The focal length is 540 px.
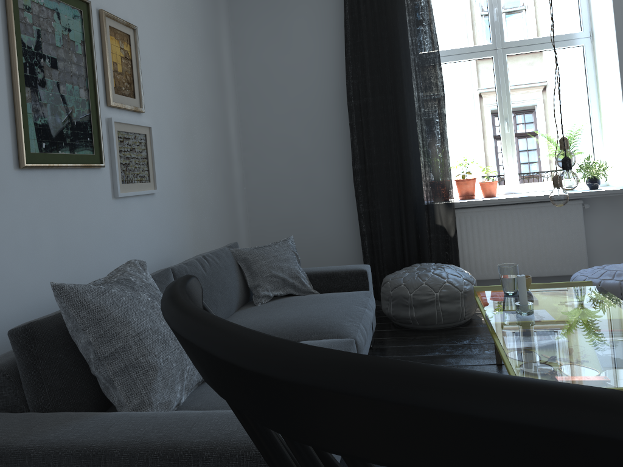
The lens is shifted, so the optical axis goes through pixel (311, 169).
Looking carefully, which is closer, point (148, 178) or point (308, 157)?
point (148, 178)

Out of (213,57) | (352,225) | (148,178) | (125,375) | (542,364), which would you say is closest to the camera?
(125,375)

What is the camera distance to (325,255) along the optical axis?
463 cm

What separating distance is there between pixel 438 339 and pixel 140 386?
2235mm

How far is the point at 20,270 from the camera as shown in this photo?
204cm

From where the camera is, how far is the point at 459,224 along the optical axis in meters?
4.43

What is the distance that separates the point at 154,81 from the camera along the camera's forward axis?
10.7ft

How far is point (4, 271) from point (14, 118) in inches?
23.0

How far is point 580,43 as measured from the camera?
467cm

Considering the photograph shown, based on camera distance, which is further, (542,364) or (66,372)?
(542,364)

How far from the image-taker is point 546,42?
15.5 feet

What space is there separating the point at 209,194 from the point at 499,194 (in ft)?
8.48

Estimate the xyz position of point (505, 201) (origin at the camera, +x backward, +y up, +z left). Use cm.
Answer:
(-431, -26, -156)

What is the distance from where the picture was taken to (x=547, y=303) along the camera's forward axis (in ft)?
26.2

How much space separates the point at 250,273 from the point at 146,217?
682 mm

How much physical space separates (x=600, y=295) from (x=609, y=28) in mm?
4292

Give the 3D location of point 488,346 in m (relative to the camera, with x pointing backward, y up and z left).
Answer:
(-3.13, -1.03, -1.04)

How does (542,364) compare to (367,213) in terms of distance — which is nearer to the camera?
(367,213)

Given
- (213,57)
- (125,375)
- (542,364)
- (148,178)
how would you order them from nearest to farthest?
(125,375)
(148,178)
(213,57)
(542,364)

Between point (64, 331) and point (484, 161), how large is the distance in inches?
157

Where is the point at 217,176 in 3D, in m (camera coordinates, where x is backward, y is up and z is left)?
(-4.14, -0.05, 0.73)

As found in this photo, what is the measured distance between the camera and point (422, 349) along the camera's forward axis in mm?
3169

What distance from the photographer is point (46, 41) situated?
231cm
